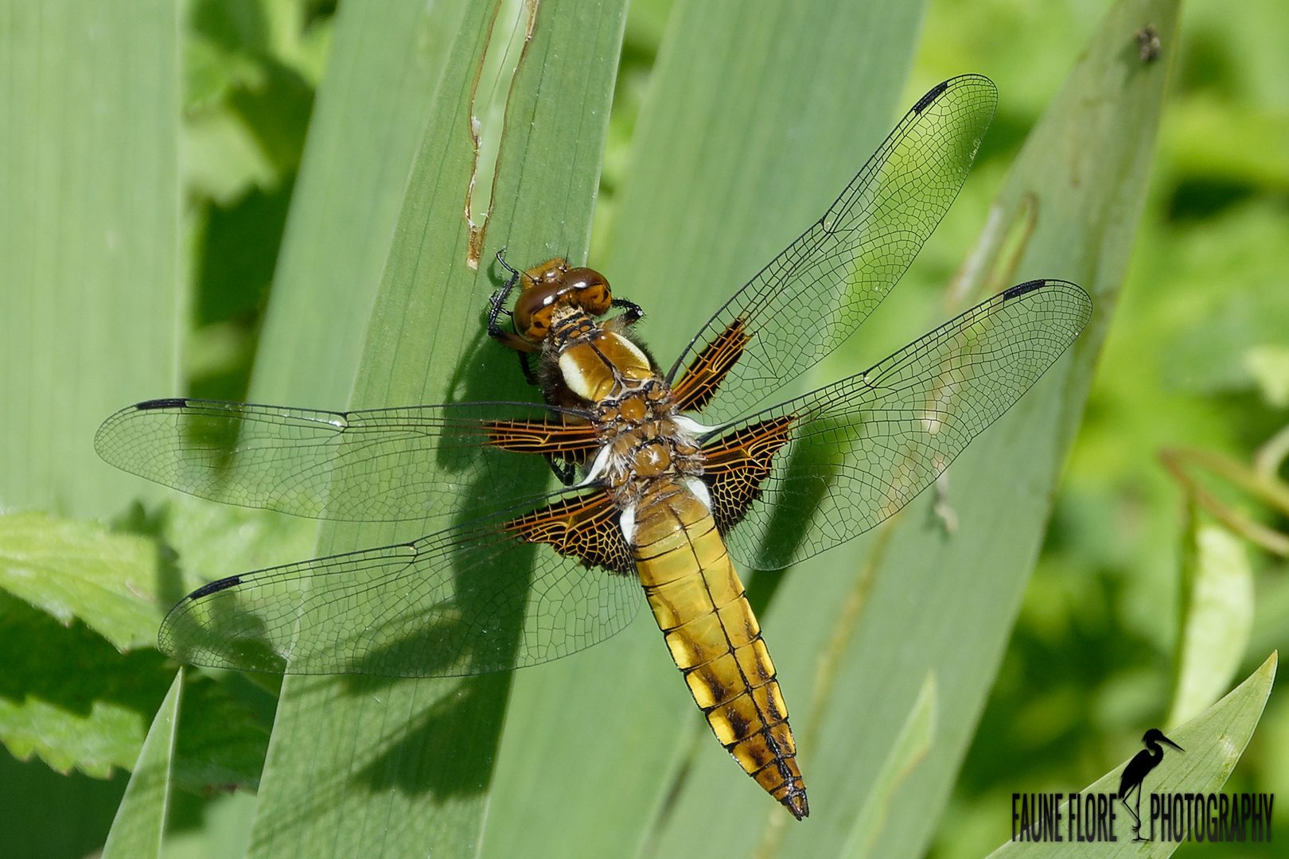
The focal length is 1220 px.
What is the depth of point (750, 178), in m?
0.09
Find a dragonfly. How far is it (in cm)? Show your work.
Position in the image: (621, 461)
Opposite edges: (165, 623), (1085, 299)
Size in pixels = sqrt((1085 - 165)^2 + (623 - 299)^2) = 975 px
Physical size ≈ 7.0 cm
Distance = focal length * physical size / size in pixels = 1220 * 7.0 / 975 = 8.8 cm
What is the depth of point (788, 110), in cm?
9.1
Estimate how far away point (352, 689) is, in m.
0.08
